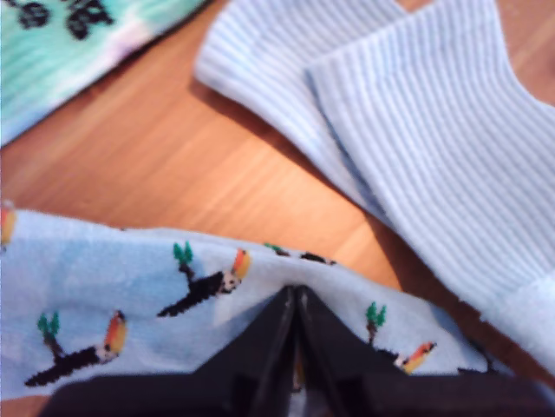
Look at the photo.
the spot at x=379, y=337 depth estimate = 11.8 centimeters.
the spot at x=225, y=305 camera distance = 11.7 centimeters.
camera range to the spot at x=154, y=254 = 11.1 centimeters.
